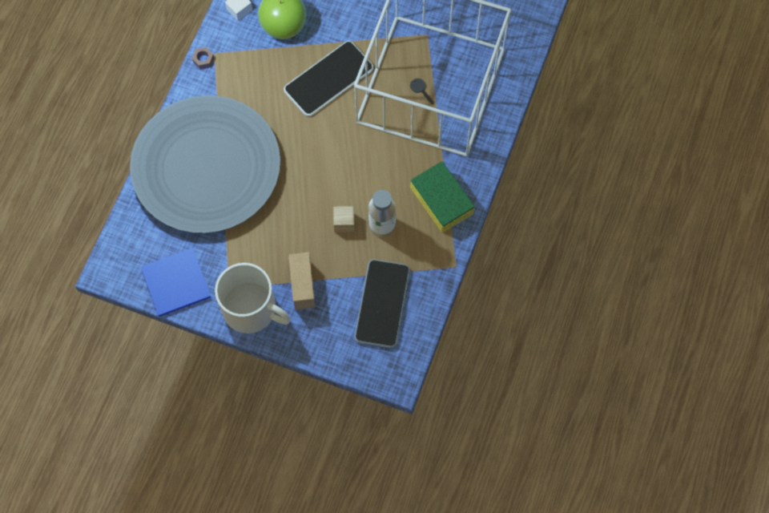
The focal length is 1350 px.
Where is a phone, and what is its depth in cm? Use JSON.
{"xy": [327, 78], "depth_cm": 230.3}
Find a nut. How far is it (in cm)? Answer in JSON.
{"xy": [202, 53], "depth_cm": 232.1}
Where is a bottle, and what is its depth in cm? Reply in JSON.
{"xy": [382, 214], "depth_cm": 212.7}
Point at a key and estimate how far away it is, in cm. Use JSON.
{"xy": [420, 88], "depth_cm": 230.2}
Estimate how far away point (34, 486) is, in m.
2.72
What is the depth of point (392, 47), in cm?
233.3
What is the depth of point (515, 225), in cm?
291.2
